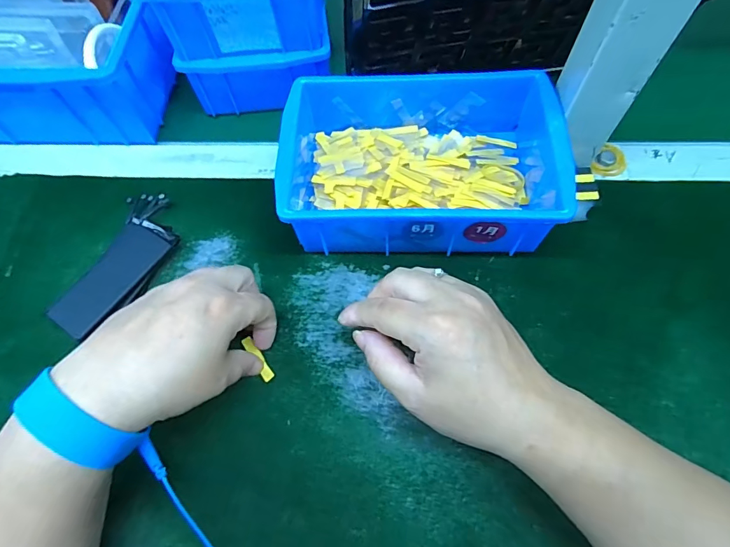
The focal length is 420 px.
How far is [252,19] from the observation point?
13.08 inches

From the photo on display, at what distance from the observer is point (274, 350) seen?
304 millimetres

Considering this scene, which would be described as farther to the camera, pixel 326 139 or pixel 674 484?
pixel 326 139

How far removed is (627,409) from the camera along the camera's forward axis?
0.28 metres

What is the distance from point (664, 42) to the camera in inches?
9.82

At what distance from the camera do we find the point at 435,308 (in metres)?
0.21

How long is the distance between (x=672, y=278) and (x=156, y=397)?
35.8 centimetres

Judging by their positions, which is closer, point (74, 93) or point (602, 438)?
point (602, 438)

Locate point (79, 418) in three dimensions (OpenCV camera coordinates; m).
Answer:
(-0.135, 0.069, 0.202)

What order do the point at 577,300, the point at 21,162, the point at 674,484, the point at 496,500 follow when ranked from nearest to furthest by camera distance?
the point at 674,484, the point at 496,500, the point at 577,300, the point at 21,162

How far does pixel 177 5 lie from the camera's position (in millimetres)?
315

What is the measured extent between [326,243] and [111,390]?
0.556 feet

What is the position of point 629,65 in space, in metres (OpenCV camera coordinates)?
(0.165, -0.130, 0.265)

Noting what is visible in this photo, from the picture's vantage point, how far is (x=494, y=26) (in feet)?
1.13

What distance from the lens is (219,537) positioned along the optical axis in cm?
24.9

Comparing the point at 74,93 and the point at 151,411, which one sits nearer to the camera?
the point at 151,411

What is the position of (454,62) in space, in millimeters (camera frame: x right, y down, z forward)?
(80, -191, 383)

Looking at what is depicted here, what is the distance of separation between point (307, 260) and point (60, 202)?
0.746 ft

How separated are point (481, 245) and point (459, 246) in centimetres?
1.6

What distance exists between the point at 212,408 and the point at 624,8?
0.34 metres

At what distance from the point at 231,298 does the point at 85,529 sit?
0.423 ft

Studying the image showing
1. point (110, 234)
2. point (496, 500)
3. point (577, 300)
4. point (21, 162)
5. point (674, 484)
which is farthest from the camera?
point (21, 162)

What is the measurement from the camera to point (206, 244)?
1.137 feet
